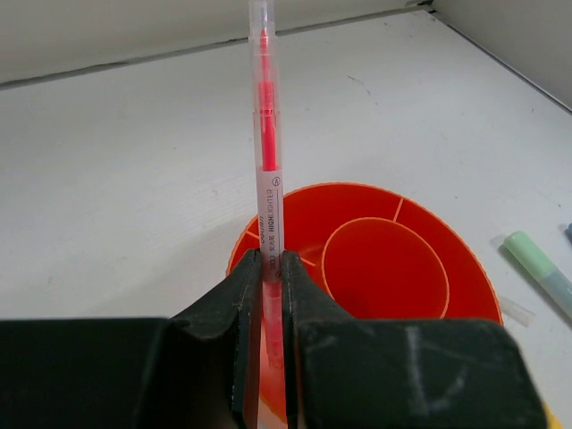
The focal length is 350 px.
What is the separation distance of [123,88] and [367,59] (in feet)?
1.06

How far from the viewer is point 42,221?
277 mm

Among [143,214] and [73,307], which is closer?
[73,307]

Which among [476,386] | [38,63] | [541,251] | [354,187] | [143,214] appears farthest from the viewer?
[38,63]

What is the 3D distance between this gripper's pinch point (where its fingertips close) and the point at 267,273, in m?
0.01

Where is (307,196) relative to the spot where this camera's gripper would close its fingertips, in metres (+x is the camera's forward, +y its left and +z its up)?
(0.067, -0.018, 0.031)

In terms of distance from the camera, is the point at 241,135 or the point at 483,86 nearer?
the point at 241,135

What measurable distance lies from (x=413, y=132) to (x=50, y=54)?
16.34 inches

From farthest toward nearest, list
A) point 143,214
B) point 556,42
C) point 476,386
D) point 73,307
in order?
point 556,42 > point 143,214 > point 73,307 > point 476,386

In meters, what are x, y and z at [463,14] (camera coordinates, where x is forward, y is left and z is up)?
(0.650, -0.328, 0.385)

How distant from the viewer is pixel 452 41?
564mm

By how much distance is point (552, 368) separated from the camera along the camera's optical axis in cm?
27.4

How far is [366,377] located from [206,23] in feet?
1.66

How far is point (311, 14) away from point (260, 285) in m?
0.53

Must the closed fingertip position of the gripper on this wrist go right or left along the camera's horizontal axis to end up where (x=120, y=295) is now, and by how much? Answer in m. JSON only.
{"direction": "left", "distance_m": 0.117}

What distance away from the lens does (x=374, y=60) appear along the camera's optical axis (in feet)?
1.61

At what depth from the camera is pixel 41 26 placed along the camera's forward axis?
0.35m

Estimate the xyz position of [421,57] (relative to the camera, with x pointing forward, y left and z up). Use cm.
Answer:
(51.7, -19.8, 24.1)

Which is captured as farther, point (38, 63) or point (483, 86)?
point (483, 86)

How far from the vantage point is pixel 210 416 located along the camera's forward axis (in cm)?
6.0

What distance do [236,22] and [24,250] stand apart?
1.244 ft

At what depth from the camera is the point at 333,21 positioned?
1.812 feet

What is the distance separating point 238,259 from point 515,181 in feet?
1.17

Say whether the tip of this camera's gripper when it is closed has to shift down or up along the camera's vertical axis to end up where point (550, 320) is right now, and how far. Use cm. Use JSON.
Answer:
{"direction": "down", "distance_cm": 7.1}

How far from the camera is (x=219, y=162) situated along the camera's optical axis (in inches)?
13.43

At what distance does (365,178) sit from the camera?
359 mm

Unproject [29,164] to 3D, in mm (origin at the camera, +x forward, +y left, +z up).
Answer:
(306, 229, 49)
